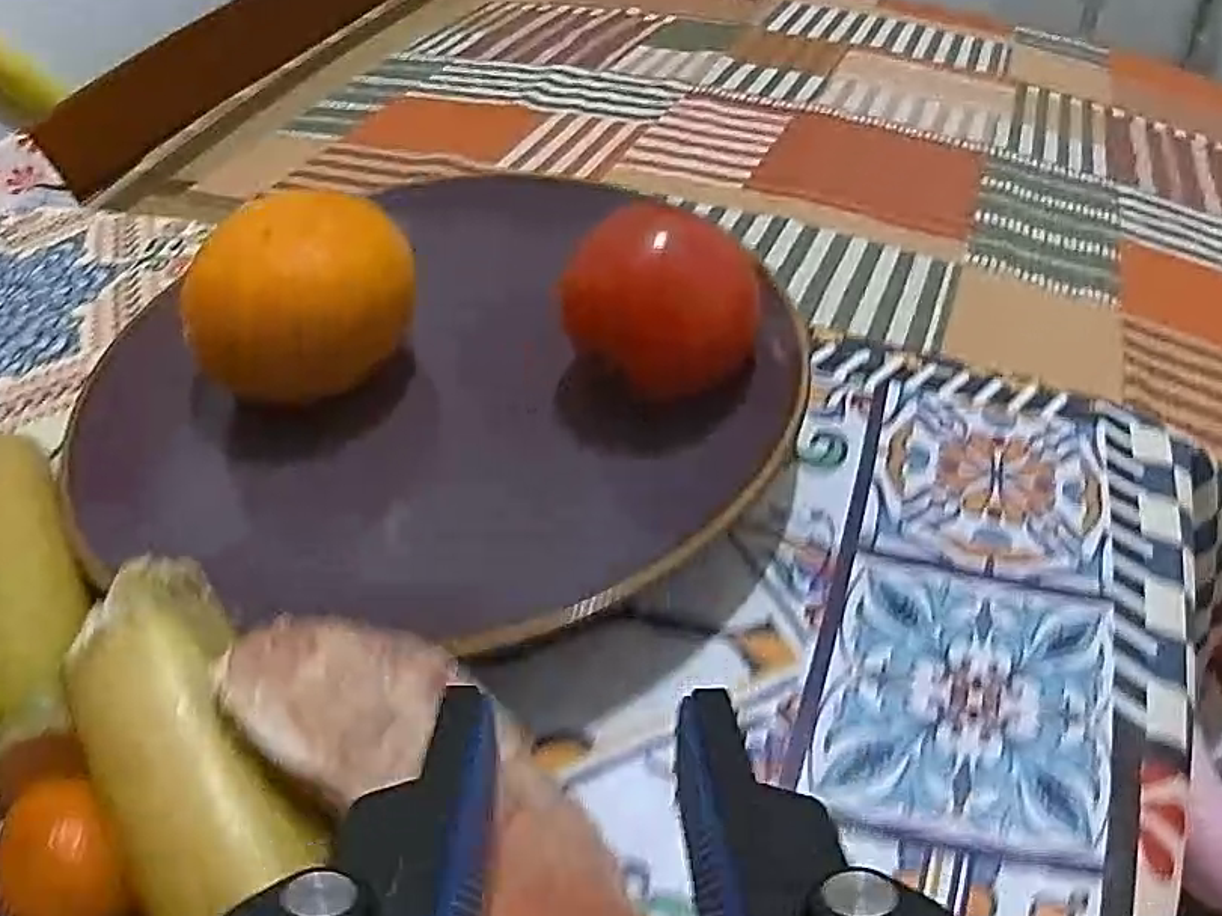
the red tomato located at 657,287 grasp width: 5 cm
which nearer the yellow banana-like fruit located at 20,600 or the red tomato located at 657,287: the yellow banana-like fruit
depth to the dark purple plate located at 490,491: 22 cm
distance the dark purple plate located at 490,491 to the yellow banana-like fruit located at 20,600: 11 cm
